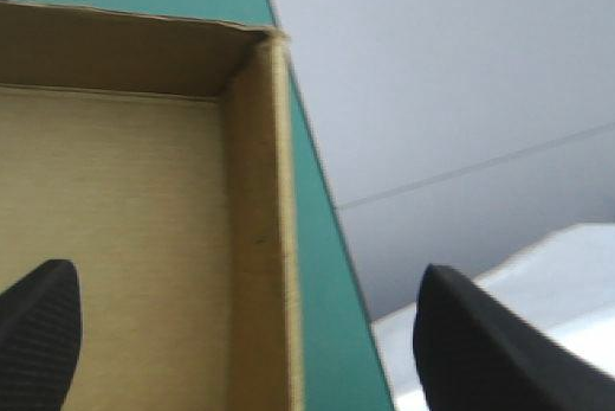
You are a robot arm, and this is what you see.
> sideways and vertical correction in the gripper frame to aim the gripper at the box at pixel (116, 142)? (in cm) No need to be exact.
left: 7, then down: 3
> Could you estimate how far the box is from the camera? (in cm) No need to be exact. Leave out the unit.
31
